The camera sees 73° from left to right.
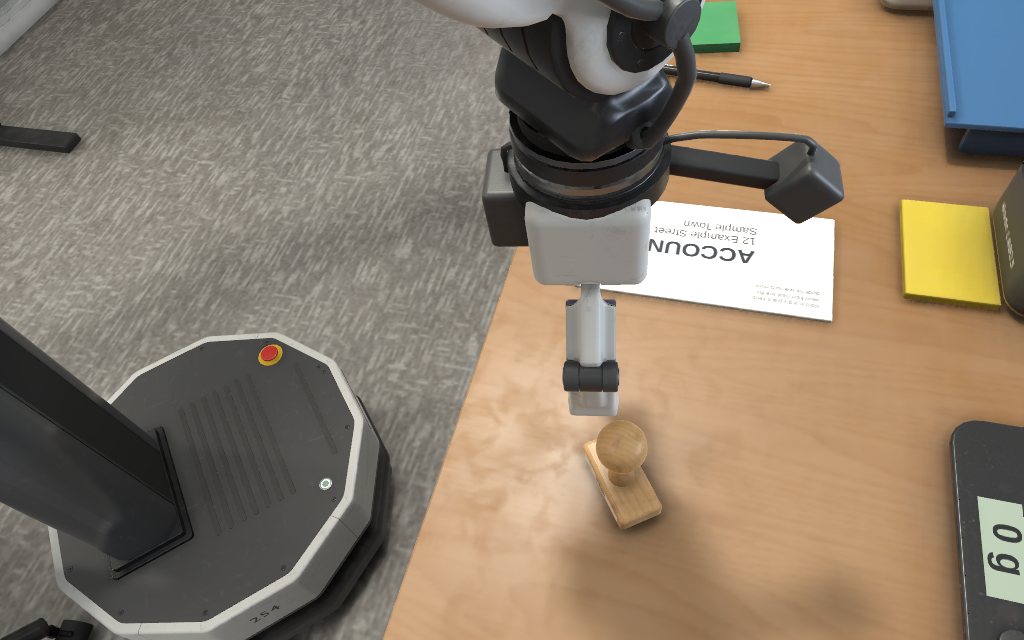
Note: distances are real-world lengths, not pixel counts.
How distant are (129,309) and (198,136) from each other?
66.2 centimetres

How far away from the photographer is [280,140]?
2104 mm

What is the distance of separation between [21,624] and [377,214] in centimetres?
118.0

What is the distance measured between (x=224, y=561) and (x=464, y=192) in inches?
43.76

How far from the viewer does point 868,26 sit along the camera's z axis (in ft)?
2.37

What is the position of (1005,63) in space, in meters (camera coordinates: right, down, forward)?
(0.433, -0.225, 0.609)

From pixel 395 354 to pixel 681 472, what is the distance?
1194 mm

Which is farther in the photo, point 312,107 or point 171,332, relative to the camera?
point 312,107

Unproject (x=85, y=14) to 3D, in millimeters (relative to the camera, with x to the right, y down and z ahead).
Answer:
(-1652, -1183, 2690)

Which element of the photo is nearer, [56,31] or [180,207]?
[180,207]

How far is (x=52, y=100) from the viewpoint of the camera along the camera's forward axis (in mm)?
2380

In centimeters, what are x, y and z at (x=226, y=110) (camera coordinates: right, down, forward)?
(-91.4, -67.1, 222.4)

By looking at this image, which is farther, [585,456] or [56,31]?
[56,31]

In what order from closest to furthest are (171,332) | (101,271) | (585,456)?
(585,456) → (171,332) → (101,271)

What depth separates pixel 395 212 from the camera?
6.133 ft

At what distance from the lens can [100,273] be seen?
6.155 ft

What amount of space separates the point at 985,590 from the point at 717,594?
14.8 cm

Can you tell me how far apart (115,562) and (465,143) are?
4.434 ft

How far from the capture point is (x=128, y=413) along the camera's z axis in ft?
4.25

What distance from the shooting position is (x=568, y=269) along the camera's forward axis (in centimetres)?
30.8

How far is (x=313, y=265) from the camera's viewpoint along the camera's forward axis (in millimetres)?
1797

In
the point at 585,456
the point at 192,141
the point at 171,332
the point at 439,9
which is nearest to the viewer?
the point at 439,9

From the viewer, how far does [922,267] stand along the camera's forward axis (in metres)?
0.54
